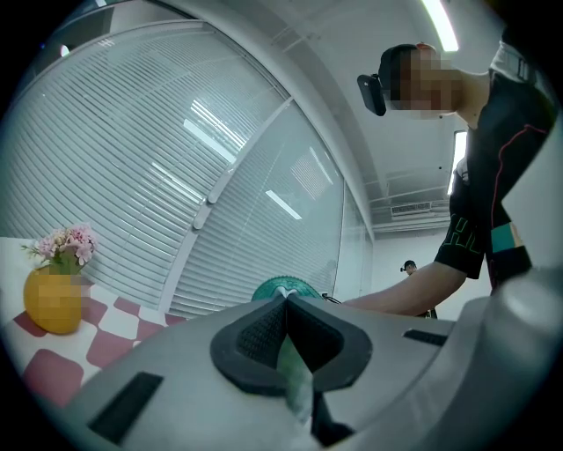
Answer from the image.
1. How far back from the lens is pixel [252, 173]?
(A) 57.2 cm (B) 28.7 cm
A
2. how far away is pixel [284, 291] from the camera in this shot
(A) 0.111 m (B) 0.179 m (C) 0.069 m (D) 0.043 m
A
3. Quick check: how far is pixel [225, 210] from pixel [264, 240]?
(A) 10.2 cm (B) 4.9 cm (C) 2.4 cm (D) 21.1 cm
D
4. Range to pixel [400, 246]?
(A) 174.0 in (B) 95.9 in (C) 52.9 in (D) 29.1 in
B
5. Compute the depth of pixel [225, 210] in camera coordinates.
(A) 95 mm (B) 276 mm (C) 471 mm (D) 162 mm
C
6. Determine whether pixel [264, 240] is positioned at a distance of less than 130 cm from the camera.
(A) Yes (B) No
A
